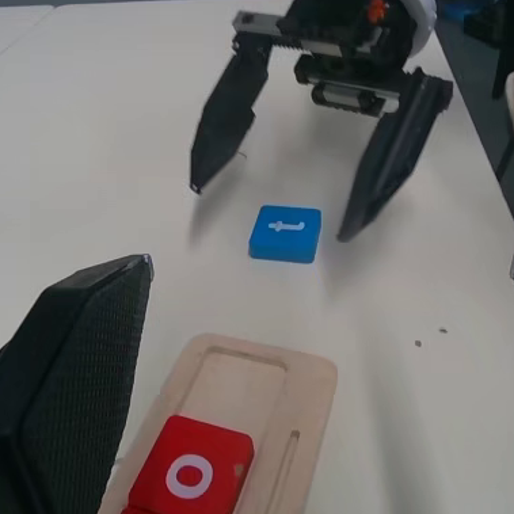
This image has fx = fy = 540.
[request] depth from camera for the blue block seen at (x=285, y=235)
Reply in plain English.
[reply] The distance between the lens and the blue block seen at (x=285, y=235) is 25.9 centimetres.
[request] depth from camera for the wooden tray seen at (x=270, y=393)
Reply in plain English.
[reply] The distance between the lens and the wooden tray seen at (x=270, y=393) is 19.5 centimetres.
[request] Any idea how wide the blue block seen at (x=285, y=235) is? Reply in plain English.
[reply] Side to side, the width of the blue block seen at (x=285, y=235) is about 3.2 centimetres.
